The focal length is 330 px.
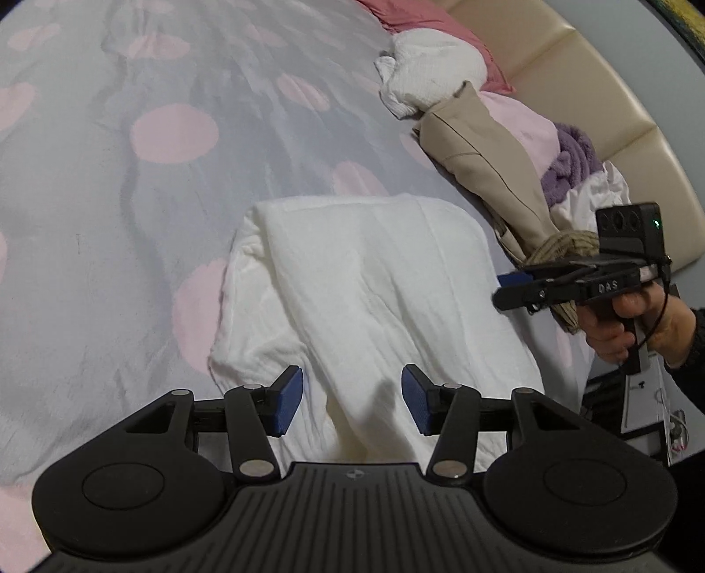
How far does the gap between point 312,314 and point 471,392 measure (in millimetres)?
104

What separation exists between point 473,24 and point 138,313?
1.509m

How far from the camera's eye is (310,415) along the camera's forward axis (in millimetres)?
171

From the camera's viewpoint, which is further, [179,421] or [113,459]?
[179,421]

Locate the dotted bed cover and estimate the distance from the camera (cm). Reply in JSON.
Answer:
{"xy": [133, 199], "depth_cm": 16.8}

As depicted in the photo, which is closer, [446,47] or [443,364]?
[443,364]

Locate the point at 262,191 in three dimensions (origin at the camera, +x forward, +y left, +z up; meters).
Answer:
(0.234, 0.069, 0.075)

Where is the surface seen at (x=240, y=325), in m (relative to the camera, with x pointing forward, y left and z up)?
(0.173, 0.063, -0.020)

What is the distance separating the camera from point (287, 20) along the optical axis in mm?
422

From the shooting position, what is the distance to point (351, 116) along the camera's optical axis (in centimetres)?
37.1

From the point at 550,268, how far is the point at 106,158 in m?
0.394

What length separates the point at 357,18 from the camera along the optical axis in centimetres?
67.4

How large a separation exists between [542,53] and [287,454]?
55.50 inches

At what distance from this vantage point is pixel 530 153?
53.1 centimetres

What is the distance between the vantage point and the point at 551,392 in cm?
40.7

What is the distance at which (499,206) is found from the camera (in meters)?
0.459

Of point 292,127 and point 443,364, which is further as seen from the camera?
point 292,127

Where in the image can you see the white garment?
[365, 305]

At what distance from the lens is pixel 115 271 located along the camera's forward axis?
0.147 metres
